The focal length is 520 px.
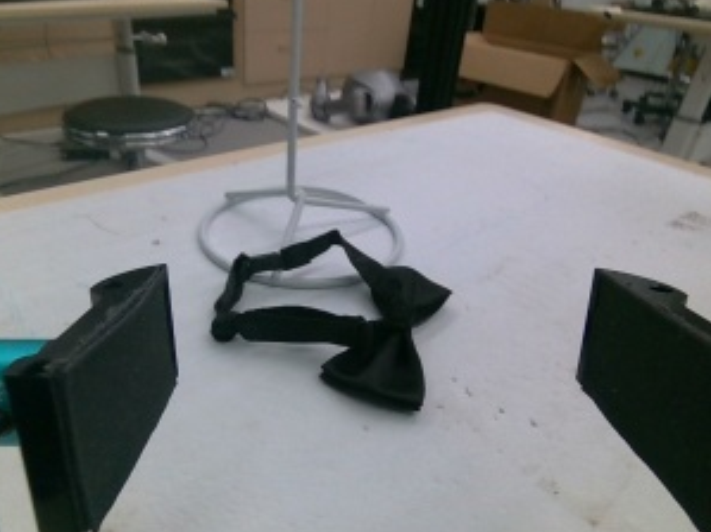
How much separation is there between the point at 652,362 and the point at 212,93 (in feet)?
9.67

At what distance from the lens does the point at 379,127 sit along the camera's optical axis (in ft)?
2.07

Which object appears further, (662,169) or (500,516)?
(662,169)

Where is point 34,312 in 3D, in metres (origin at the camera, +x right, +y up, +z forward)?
(-0.159, -0.023, 0.244)

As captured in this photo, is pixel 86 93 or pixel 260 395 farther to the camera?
pixel 86 93

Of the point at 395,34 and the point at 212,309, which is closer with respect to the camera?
the point at 212,309

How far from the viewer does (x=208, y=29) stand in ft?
8.49

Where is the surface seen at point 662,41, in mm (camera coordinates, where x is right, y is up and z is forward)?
(2510, 1847, 4362)

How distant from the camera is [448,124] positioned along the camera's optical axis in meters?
0.62

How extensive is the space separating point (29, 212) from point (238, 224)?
141 mm

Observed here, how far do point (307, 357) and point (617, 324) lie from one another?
17.0 centimetres

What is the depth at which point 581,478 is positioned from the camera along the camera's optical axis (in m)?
0.20

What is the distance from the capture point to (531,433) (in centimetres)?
22.1

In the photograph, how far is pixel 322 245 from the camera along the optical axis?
297 millimetres

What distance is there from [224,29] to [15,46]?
104.2 centimetres

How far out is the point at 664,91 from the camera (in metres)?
3.77

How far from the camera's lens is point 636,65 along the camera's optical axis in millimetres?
4573

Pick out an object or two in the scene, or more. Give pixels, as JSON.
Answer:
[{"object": "bow tie", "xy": [357, 328]}]
